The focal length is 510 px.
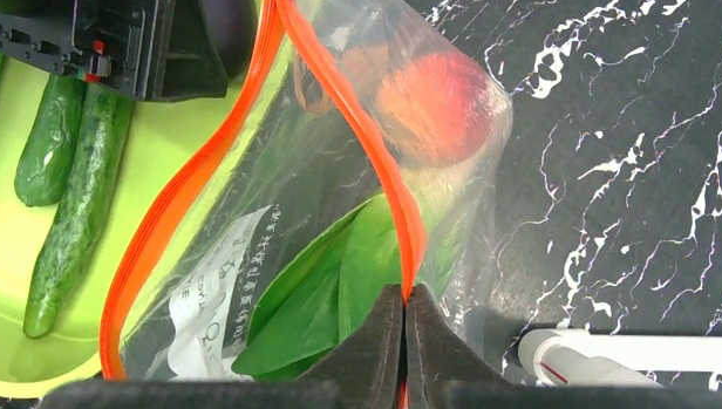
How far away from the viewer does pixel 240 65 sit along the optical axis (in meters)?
0.35

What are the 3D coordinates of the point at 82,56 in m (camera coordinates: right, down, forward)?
(-0.128, -0.068, 0.252)

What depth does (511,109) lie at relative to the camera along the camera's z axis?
0.38 m

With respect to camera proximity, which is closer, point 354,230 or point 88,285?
point 354,230

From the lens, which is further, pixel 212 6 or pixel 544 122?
pixel 544 122

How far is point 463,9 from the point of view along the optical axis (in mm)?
389

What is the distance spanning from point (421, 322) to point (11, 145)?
1.257ft

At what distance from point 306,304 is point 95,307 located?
20.7 cm

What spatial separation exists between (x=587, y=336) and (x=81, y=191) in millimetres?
360

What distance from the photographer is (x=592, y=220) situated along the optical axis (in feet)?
1.22

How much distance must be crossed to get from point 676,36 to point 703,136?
0.08 metres

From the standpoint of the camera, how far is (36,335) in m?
0.35

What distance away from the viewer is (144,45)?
253 mm

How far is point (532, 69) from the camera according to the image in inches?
15.10

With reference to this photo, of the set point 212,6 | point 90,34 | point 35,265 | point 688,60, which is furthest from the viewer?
point 688,60

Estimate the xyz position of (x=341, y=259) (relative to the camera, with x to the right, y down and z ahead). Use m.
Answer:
(-0.009, 0.027, 0.252)

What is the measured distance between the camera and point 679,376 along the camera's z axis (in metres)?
0.36

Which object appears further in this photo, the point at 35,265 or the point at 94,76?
the point at 35,265

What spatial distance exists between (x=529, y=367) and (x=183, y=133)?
29.3 cm

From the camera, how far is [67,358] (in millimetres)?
327

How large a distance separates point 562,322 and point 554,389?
14.52 inches

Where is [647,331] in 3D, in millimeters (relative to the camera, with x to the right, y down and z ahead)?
(219, 97, 363)

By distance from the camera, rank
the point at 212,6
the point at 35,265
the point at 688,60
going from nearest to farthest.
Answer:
1. the point at 212,6
2. the point at 35,265
3. the point at 688,60
